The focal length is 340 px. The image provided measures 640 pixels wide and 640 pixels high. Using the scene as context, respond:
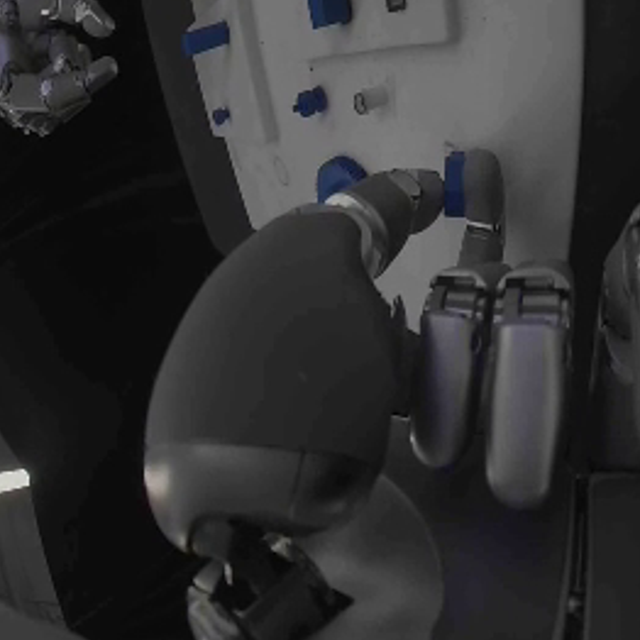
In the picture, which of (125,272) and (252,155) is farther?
(125,272)

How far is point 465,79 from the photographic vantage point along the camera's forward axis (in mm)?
112

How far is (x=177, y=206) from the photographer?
58.69 inches

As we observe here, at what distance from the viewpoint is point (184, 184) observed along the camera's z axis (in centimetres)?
145.0

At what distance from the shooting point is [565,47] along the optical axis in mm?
73

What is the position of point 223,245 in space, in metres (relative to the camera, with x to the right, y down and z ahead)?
(-0.194, -0.112, 0.649)

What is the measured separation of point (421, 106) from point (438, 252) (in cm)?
6.9

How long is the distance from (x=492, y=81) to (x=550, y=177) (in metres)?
0.040

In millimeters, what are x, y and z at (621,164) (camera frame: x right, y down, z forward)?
(109, -41, 80)

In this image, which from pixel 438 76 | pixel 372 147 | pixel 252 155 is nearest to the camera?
pixel 438 76

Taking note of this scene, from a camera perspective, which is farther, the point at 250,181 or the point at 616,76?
the point at 250,181

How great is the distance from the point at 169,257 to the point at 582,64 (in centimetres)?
169.2

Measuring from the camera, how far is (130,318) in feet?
4.974

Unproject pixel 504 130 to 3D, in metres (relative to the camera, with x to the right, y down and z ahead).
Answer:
(0.074, -0.061, 0.110)

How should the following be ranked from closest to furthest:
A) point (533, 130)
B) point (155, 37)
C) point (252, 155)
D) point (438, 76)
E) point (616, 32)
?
point (616, 32)
point (533, 130)
point (438, 76)
point (252, 155)
point (155, 37)

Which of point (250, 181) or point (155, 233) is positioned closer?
point (250, 181)

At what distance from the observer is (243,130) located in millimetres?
290

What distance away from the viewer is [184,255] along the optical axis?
1544 mm

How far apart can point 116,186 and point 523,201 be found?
1628mm

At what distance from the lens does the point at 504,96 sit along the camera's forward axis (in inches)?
4.02

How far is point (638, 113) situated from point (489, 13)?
0.065 metres

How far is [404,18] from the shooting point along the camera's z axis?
0.366 ft

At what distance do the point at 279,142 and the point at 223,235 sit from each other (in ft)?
1.222
